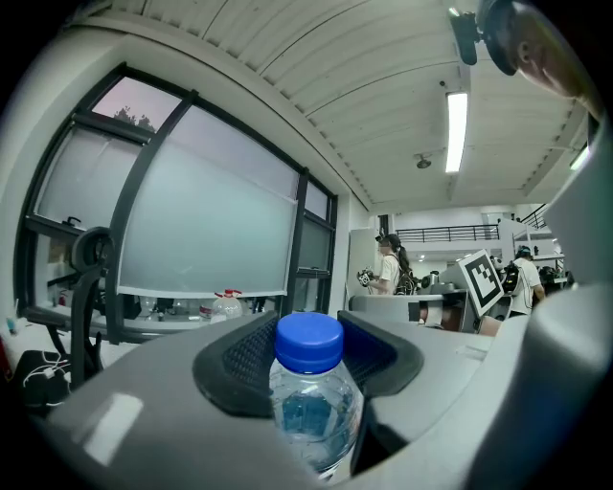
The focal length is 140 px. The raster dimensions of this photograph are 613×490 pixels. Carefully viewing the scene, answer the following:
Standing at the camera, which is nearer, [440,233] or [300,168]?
[300,168]

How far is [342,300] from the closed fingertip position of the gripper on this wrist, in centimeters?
229.9

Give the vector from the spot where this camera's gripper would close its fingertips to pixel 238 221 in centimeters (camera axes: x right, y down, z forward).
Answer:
(-65.4, -25.4, 119.7)

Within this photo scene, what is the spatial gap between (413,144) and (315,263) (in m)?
2.241

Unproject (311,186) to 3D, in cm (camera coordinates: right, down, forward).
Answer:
(9.3, -91.5, 224.4)

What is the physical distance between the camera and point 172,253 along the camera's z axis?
86.6 centimetres

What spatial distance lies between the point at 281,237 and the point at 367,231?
1.341m

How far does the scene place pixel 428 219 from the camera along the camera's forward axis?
6163 millimetres

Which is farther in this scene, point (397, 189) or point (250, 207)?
point (397, 189)

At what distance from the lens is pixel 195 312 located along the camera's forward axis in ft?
3.397

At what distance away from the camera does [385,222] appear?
644.4 cm

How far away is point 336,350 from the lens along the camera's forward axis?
69 millimetres

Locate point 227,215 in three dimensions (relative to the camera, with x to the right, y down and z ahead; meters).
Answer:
(-0.722, -0.245, 1.218)

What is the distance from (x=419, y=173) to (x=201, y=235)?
3.185 meters

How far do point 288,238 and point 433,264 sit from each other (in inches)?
319.78

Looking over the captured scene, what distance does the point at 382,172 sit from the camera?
7.238 feet

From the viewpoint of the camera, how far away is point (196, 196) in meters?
1.001

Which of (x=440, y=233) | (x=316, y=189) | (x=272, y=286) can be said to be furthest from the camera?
(x=440, y=233)

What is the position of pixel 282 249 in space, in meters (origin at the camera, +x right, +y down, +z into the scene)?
(-0.291, 0.085, 1.727)

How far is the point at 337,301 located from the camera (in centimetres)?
219.8

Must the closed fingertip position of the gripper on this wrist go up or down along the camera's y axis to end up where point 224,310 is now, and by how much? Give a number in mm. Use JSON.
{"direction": "down", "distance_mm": 447}

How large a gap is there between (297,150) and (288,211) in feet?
2.666

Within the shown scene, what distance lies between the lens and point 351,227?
8.083 feet

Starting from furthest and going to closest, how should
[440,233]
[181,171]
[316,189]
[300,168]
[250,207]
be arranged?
[440,233] > [316,189] > [300,168] > [250,207] > [181,171]

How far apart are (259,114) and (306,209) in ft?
4.199

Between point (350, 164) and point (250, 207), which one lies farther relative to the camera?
point (350, 164)

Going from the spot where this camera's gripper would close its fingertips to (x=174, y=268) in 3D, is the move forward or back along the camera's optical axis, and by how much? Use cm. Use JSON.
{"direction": "forward", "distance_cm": 76.4}
